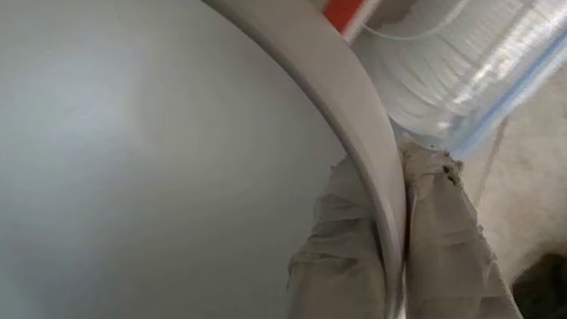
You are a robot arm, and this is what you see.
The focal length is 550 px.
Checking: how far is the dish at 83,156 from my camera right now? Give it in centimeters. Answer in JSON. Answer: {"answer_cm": 16.3}
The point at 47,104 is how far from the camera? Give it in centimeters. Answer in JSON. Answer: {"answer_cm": 15.5}
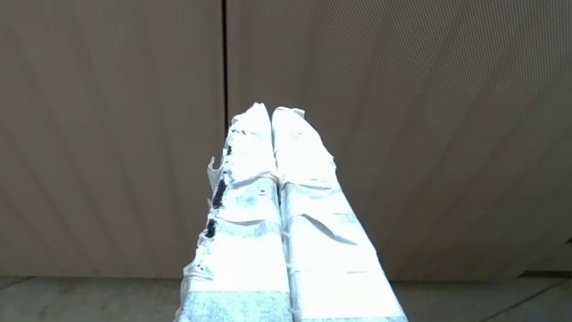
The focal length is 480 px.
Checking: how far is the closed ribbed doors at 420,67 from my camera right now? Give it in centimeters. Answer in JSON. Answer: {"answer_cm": 34.5}
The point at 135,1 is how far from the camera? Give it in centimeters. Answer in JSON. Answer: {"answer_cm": 27.9}
